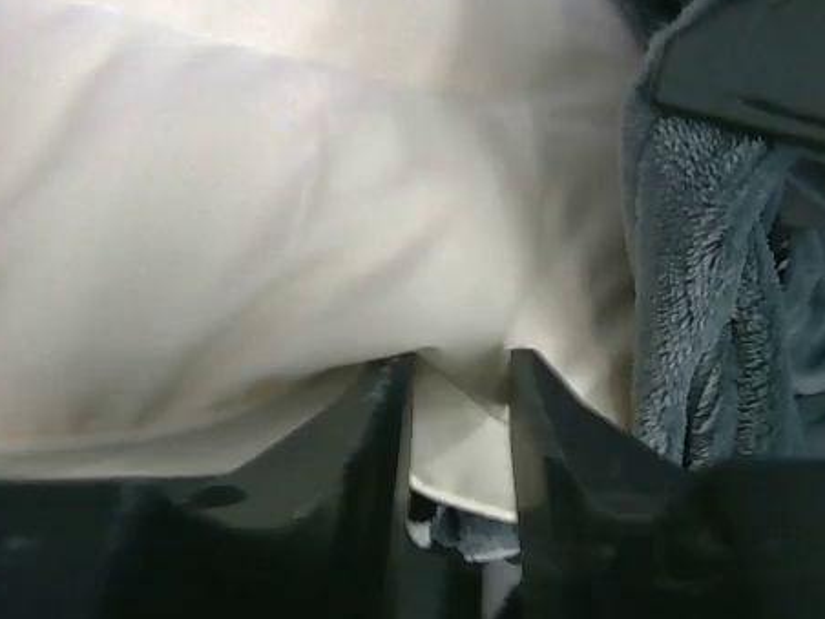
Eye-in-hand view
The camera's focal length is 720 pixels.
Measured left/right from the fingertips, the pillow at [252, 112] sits 50 millimetres left.
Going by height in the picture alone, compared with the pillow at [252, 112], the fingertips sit lower.
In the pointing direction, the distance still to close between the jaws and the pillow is 61 millimetres.
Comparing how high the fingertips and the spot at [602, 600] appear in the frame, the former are higher.
